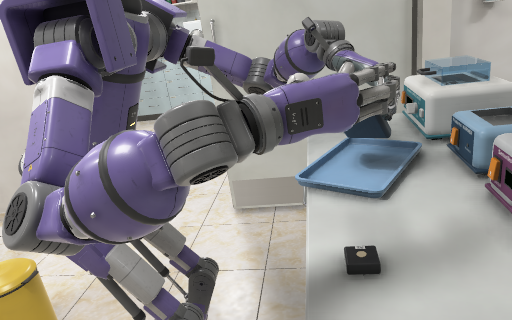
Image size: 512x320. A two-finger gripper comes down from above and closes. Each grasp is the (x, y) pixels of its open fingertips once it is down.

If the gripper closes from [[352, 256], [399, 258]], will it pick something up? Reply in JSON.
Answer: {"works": false, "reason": "finger_hits_object"}

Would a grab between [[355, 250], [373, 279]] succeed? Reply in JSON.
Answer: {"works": true}

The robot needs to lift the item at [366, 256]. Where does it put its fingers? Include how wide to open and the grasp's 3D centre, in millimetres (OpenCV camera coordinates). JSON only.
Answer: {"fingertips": [[336, 264], [388, 262]], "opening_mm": 62, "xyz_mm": [131, 128, 467]}

